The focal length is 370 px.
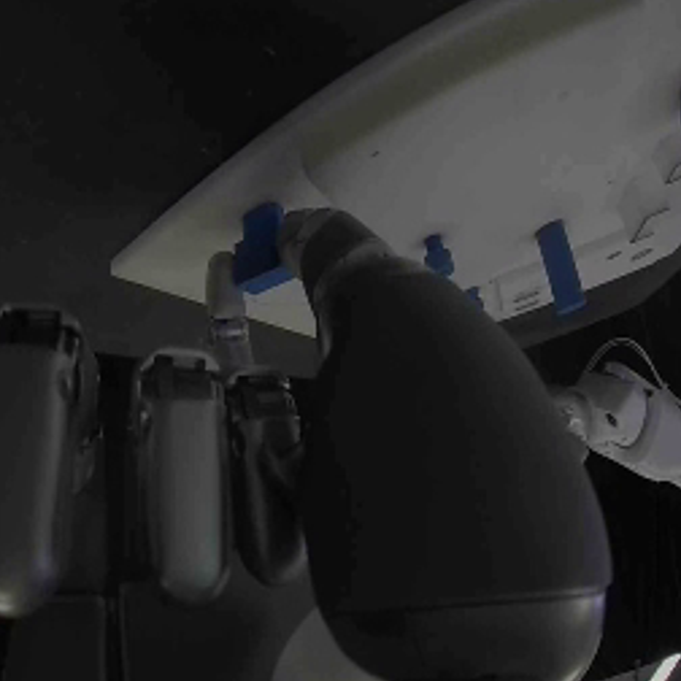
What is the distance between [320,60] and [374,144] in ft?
0.087

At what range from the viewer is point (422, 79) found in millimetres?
92

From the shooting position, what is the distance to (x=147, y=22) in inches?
2.80

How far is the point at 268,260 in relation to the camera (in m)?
0.132

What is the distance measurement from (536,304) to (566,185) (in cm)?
24.5

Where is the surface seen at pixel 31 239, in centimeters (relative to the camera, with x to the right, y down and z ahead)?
(-14.2, -3.7, 12.5)

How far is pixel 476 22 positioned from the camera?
0.084 metres

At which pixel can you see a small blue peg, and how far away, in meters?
[260, 247], 0.135 meters

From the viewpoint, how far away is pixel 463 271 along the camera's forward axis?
211mm

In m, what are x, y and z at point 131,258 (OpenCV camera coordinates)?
(-0.098, -0.031, 0.151)

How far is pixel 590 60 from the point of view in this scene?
8.0 cm

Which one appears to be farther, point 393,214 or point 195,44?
point 393,214

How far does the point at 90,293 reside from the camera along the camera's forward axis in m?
0.179

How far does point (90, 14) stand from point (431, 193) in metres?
0.121

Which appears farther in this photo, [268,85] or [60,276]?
[60,276]

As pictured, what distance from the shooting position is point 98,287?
17.6 cm

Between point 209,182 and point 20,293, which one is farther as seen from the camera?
point 20,293

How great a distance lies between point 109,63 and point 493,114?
114mm
